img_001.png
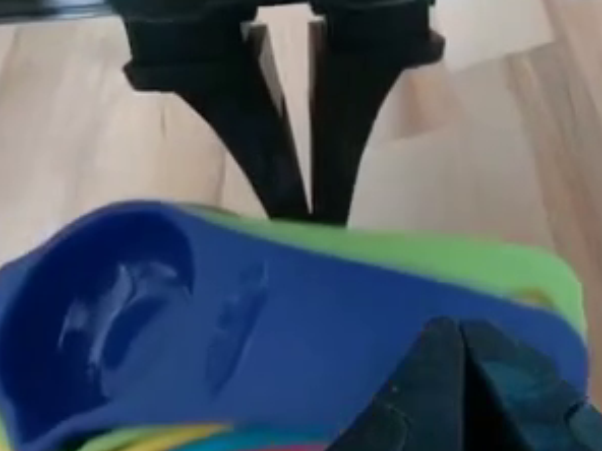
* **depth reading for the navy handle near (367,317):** 4.9 inches.
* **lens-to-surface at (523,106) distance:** 8.8 inches.
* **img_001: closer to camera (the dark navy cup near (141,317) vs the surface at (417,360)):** The surface at (417,360).
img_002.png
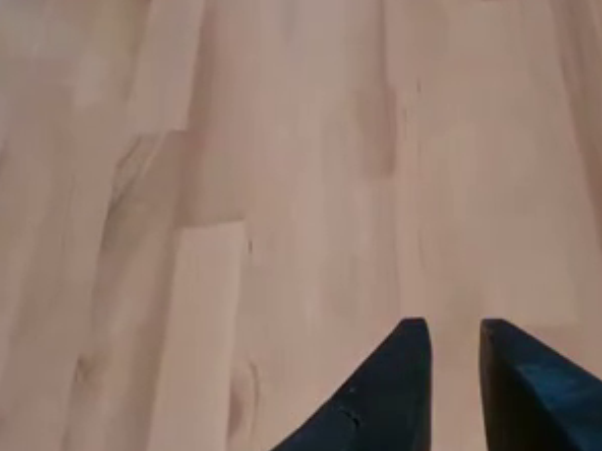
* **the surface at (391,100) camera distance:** 16.7 inches.
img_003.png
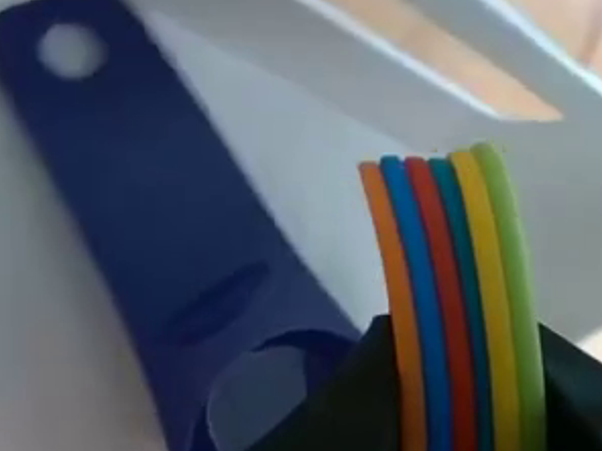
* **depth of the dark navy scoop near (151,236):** 5.5 inches.
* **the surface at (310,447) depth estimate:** 2.5 inches.
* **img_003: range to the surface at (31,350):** 5.6 inches.
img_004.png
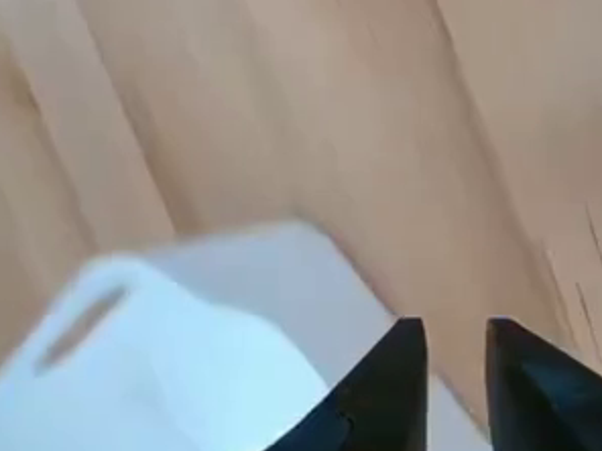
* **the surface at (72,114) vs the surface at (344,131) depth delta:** 2.7 inches.
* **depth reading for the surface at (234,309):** 7.2 inches.
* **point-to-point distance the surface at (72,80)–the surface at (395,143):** 5.9 inches.
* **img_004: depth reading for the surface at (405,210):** 8.8 inches.
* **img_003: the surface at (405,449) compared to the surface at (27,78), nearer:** The surface at (405,449).
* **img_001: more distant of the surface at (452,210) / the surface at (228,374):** The surface at (452,210).
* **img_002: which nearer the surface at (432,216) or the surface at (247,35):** The surface at (432,216).
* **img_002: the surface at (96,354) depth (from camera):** 15.4 inches.
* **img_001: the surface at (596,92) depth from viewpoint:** 8.4 inches.
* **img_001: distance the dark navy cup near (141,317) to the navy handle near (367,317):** 2.1 inches.
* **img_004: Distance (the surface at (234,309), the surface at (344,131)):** 3.1 inches.
